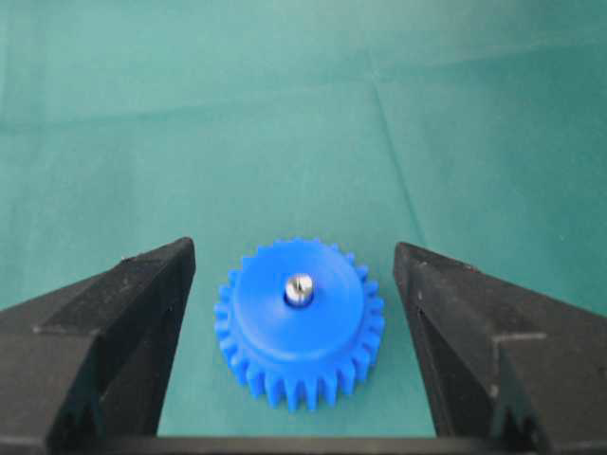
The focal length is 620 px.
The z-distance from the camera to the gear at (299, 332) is 264 mm.
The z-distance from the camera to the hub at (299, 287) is 269 mm.
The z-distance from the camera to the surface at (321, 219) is 345 mm.
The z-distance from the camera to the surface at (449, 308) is 124 mm.
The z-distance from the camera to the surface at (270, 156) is 369 mm.
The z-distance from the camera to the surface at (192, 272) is 152 mm.
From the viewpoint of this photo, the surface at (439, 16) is 427 mm away.
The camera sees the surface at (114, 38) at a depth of 424 mm.
